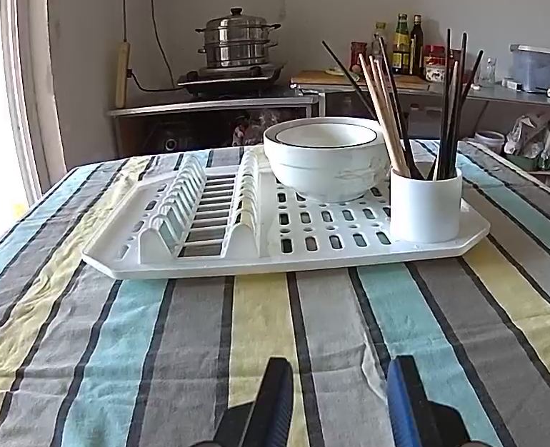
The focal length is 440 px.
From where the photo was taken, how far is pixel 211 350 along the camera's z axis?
28.8 centimetres

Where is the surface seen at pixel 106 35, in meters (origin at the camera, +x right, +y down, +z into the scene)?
(-0.603, -0.657, 1.361)

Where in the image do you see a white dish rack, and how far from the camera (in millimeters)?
(173,258), 386 millimeters

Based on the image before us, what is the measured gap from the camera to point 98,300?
0.352m

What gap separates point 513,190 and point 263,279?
380 millimetres

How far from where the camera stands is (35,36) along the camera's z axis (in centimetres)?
110.2

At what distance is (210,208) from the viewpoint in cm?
50.6

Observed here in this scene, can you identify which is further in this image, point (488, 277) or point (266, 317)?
point (488, 277)

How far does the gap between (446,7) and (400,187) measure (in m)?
1.563

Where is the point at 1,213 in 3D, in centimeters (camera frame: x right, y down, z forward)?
(-102.1, -5.7, 140.1)

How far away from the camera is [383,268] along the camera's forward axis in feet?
1.213

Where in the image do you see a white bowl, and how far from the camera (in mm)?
[327,155], 443 mm

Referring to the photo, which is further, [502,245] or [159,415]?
[502,245]

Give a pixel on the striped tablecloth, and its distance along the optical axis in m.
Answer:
(523, 337), 0.270 m

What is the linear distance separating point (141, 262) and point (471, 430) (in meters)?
0.297

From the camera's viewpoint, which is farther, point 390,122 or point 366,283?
point 390,122

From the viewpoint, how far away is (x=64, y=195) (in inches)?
24.58

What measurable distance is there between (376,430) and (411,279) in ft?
0.532

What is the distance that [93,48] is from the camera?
130.7 centimetres

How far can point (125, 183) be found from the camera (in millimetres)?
634

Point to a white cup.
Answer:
(425, 208)
